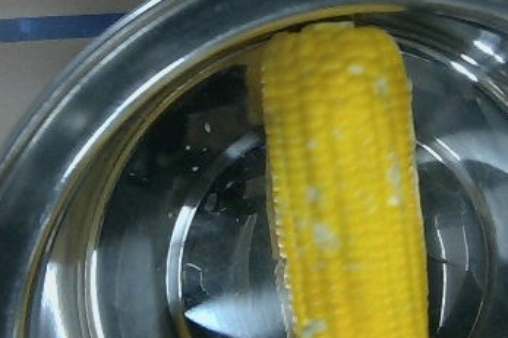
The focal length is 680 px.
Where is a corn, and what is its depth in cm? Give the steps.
Pixel: (347, 233)
Endpoints: (278, 250), (422, 237)
Span in the image = sqrt((422 - 278)^2 + (250 - 237)^2) = 145 px
True span ≈ 5.0 cm
Depth = focal length * true span / span in the image = 680 * 5.0 / 145 = 23.4 cm
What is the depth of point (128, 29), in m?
0.177
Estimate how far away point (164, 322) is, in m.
0.270
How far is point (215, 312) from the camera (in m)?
0.282
